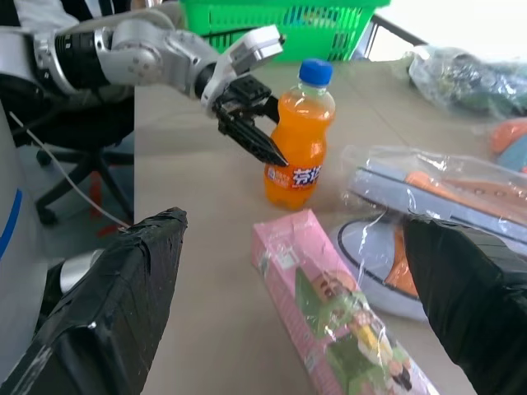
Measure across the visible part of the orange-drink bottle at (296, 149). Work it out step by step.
True size ≈ 15.4 cm
Opposite edges: (283, 206), (318, 60)
Apparent size = √((318 - 283)² + (206 - 60)²) = 150 px
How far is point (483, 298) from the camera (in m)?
0.065
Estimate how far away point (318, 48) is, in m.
0.674
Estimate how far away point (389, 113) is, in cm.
56.1
